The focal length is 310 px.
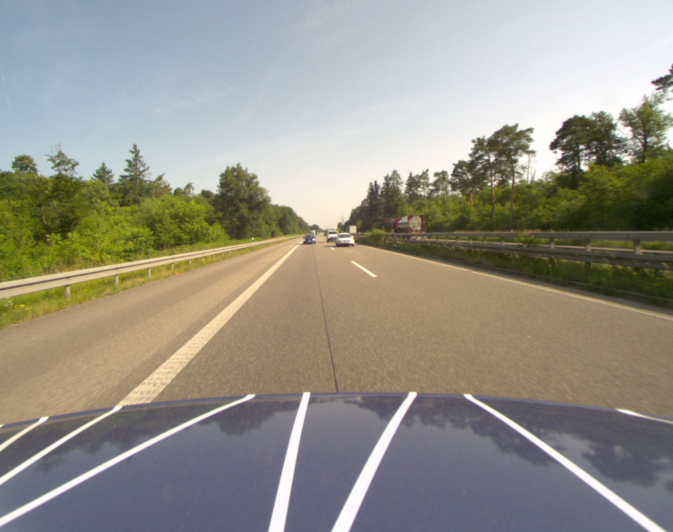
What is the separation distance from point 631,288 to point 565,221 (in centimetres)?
4184

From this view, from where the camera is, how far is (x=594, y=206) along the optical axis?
125 ft

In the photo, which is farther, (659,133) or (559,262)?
(659,133)

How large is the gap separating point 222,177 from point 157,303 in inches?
2658

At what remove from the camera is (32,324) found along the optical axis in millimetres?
5818

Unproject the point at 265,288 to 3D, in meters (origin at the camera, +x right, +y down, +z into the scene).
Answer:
(-2.28, 0.69, 9.73)

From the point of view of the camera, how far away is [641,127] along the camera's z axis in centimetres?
5110

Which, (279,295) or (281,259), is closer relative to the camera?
(279,295)

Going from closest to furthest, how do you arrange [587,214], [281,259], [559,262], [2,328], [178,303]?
[2,328] → [178,303] → [559,262] → [281,259] → [587,214]

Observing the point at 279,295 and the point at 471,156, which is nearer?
the point at 279,295

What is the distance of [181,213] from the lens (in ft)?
87.9

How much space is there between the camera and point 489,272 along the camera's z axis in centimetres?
1239

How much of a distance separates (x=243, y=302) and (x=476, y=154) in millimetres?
66642

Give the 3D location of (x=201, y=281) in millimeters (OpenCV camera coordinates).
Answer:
(-5103, 550, 11363)

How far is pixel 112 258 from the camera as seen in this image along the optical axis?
55.4 ft

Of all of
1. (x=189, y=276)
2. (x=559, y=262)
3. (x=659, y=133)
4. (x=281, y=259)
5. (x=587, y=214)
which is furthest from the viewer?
(x=659, y=133)

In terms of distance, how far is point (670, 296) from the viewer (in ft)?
22.2

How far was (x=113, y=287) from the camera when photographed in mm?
8962

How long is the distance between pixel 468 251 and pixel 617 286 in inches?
318

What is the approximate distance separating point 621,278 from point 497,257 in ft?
17.3

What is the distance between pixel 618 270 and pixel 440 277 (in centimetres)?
444

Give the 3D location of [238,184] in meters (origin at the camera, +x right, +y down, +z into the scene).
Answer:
(-20.55, -16.86, 61.67)

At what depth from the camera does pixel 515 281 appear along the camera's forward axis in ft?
34.5
